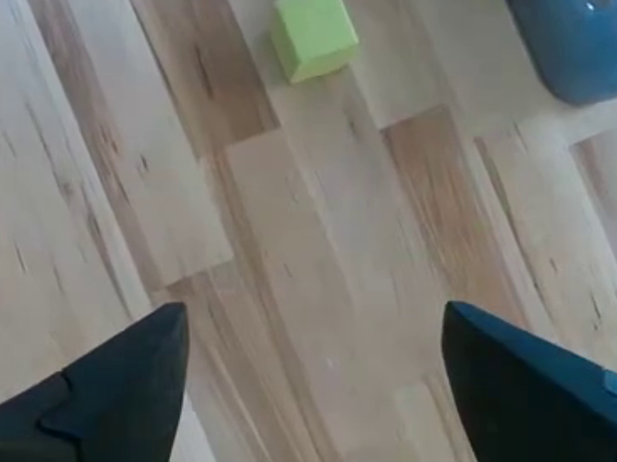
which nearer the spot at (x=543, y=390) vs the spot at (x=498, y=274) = spot at (x=543, y=390)
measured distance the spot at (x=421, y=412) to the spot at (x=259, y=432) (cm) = 7.8
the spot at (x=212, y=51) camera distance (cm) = 25.9
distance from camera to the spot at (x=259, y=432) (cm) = 25.0
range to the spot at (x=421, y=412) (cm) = 26.6
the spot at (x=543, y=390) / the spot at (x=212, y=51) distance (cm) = 22.7
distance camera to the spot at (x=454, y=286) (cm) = 27.4
